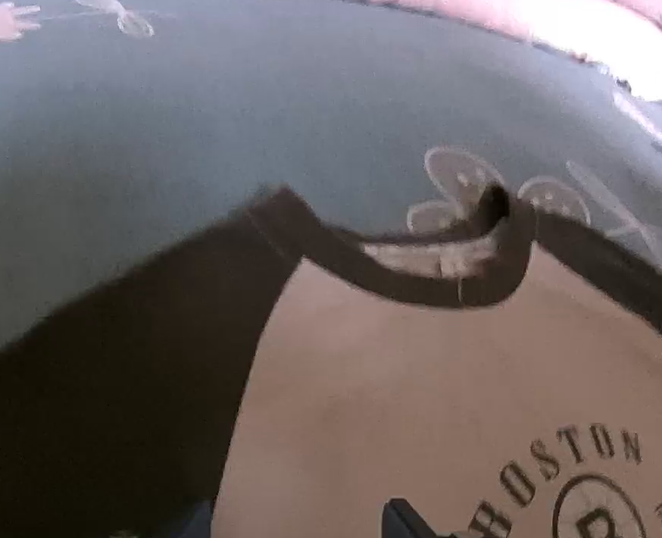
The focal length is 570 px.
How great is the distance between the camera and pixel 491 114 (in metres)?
0.476

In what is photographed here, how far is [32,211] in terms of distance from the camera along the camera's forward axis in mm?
247

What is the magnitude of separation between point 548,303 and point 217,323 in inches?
7.32

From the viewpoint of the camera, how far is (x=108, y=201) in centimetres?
26.5

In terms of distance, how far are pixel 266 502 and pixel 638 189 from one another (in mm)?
472

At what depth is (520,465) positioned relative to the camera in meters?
0.220

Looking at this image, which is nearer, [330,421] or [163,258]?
[330,421]

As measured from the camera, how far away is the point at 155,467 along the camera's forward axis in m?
0.171

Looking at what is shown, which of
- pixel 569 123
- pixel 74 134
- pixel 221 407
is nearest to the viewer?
pixel 221 407

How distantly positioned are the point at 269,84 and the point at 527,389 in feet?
0.902

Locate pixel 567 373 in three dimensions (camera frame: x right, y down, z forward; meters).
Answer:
(0.122, 0.049, 0.269)

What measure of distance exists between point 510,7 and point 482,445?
24.87 inches

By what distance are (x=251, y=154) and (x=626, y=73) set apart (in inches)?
29.19

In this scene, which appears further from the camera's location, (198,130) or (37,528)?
(198,130)

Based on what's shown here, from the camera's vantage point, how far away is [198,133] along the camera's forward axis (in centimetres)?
32.6

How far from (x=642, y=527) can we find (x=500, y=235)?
7.22 inches

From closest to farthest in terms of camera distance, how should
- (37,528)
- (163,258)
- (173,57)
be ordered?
(37,528)
(163,258)
(173,57)

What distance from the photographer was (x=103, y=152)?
0.956 feet

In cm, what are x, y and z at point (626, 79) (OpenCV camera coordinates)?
(47.6, -32.6, 79.5)

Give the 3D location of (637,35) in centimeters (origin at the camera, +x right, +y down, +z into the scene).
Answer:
(47.9, -39.1, 74.7)

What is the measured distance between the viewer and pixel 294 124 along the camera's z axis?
1.192 feet

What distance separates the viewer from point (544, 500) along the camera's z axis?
0.211m
